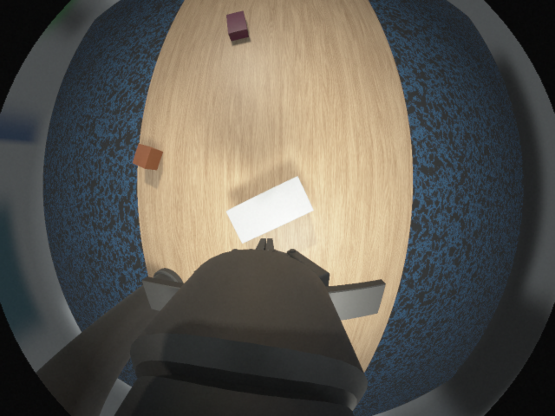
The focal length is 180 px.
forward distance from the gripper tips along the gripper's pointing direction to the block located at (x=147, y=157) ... 14.9 centimetres
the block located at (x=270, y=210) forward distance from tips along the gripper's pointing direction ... 11.0 centimetres
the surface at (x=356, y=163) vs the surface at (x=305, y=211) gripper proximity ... the surface at (x=305, y=211)
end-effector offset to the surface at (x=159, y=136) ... left by 26.1 centimetres / up by 17.9 centimetres / forward by 19.5 centimetres
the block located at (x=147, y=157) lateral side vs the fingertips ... left
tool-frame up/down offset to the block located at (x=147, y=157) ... up by 12.3 centimetres
